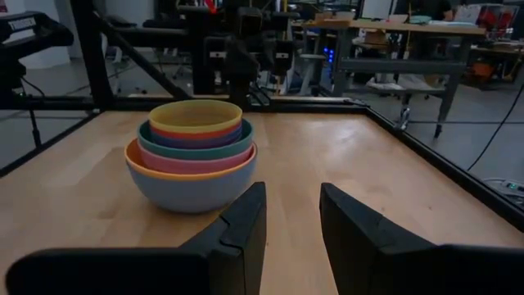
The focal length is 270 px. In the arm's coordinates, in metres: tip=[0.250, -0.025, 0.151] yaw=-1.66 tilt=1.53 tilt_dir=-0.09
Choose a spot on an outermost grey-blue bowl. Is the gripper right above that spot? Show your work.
Outermost grey-blue bowl: pixel (190, 188)
Going straight down, the gripper lands: below the picture
Offset right in the picture ~ -0.089 m
Offset up in the picture ~ 0.168 m
Picture right, in the arm's axes = (cos(yaw), sin(yaw)) = (cos(-1.66), sin(-1.66)) = (-0.089, -0.996)
Picture up, in the arm's axes = (-sin(yaw), cos(yaw)) = (0.996, -0.089)
Move = offset right * picture right + offset up * picture up = -0.089 * (-0.089, -0.996) + 0.168 * (0.996, -0.089) = (0.175, 0.074) m
New position = tip + move = (0.250, -0.025) + (0.175, 0.074) = (0.425, 0.049) m
Distance to move = sqrt(0.175**2 + 0.074**2) = 0.190 m
Lined up (within 0.02 m)? 0.190 >= 0.02, so no
